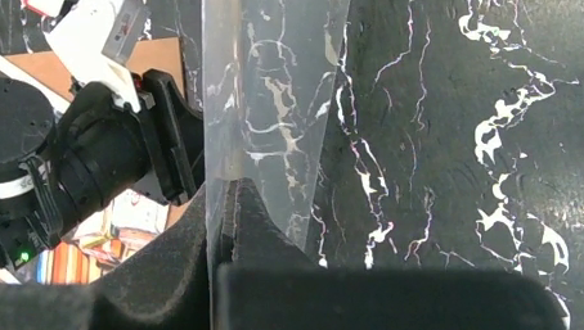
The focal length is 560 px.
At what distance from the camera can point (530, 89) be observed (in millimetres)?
340

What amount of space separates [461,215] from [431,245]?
3.2 centimetres

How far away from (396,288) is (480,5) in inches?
13.57

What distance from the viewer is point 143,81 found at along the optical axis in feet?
1.17

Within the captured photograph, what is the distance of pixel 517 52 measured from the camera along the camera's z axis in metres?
0.34

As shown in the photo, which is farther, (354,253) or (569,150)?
(354,253)

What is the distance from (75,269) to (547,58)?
0.54 metres

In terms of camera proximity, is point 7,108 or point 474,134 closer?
point 7,108

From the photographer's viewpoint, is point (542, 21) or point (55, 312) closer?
point (55, 312)

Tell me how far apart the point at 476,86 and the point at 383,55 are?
65mm

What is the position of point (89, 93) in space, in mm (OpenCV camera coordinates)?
(-131, -46, 349)

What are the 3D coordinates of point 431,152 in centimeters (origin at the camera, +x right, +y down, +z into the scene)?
(9.3, -0.9, 38.2)

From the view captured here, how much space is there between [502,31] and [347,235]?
0.18m

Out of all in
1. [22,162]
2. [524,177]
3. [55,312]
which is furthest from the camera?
[524,177]

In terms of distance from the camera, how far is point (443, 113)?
0.37 metres

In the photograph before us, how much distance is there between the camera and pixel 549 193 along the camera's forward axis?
34.9cm

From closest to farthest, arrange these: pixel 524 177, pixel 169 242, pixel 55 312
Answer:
1. pixel 55 312
2. pixel 169 242
3. pixel 524 177

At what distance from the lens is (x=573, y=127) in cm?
33.3

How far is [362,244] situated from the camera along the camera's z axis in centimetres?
42.7

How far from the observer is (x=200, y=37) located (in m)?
0.47

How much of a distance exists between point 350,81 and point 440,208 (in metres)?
0.11

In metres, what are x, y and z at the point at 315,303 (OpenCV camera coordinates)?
(0.001, 0.008, 0.034)

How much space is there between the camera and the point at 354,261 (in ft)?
1.42
